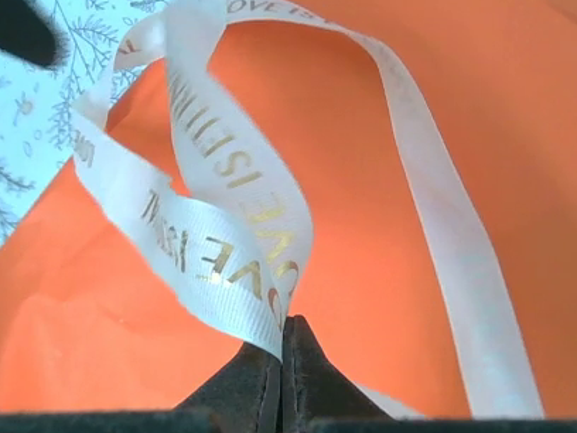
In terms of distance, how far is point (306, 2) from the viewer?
0.833ft

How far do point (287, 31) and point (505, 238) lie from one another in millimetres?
129

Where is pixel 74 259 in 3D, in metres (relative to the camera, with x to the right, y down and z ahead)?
(-0.103, 0.021, 0.267)

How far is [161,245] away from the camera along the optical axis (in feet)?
0.463

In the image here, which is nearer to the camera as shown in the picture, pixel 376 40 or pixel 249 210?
pixel 249 210

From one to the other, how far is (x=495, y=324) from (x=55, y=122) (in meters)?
0.287

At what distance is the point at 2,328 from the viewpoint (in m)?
0.268

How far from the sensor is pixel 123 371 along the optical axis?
25.8cm

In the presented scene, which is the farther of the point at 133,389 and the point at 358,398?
the point at 133,389

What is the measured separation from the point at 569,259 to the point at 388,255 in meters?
0.067

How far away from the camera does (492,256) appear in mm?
213

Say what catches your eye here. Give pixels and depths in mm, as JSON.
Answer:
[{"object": "paper", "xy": [543, 129], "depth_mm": 213}, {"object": "ribbon", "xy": [221, 245], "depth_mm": 119}]

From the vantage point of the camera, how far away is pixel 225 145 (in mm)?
150

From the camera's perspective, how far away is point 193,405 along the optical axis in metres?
0.082

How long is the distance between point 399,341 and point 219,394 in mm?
144

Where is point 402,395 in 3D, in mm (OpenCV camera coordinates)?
(45, 71, 215)

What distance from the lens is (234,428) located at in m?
0.071

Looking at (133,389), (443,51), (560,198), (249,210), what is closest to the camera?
(249,210)
